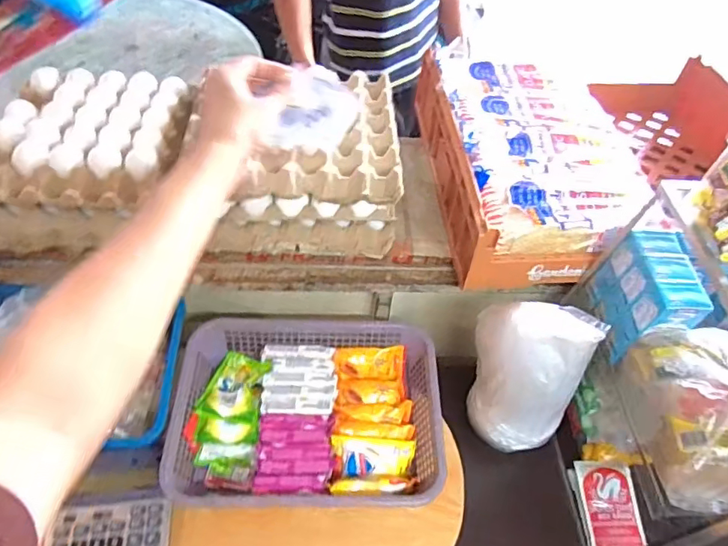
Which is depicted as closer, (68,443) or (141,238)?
(68,443)

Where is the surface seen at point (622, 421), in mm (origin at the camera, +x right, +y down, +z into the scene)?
(332, 191, 678)

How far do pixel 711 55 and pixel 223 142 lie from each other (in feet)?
7.77

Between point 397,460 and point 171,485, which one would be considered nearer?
point 171,485

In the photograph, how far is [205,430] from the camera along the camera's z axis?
2.358 feet

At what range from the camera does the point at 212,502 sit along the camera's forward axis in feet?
2.11

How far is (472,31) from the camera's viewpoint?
210.1 cm

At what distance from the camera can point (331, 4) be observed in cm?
122.7

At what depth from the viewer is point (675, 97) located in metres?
1.07

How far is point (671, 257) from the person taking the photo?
61.3 cm

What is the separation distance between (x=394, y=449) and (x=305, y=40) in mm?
818

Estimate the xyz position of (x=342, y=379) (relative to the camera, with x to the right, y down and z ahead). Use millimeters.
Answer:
(-33, 159, 790)

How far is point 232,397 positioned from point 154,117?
16.69 inches

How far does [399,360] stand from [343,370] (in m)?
0.09

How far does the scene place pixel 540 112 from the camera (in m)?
0.88

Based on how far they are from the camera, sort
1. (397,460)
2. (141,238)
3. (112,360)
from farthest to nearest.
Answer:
(397,460) → (141,238) → (112,360)

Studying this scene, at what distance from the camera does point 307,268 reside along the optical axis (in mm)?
793

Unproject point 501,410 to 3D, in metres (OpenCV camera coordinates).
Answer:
(0.184, 0.184, 0.705)

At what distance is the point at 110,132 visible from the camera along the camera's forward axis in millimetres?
748

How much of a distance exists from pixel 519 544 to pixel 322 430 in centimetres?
34.6

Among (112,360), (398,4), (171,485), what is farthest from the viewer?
(398,4)

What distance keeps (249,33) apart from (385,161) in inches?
43.81

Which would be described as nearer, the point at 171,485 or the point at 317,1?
the point at 171,485
